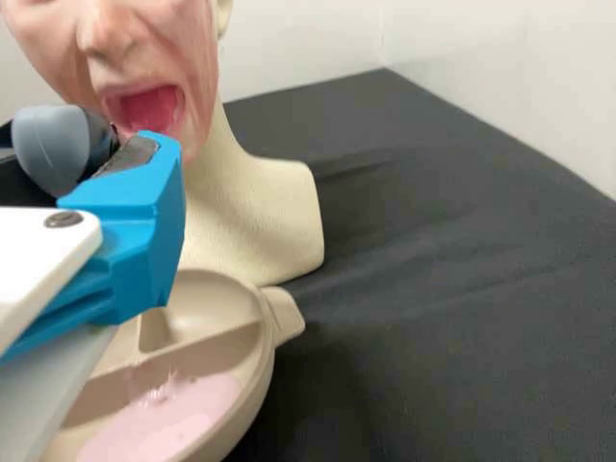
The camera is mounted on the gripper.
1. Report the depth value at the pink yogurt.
The z-distance from the camera to the pink yogurt is 0.256 m.
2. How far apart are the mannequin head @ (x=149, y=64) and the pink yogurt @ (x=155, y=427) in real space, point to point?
The estimated distance from the pink yogurt @ (x=155, y=427) to the mannequin head @ (x=149, y=64) is 0.216 m.
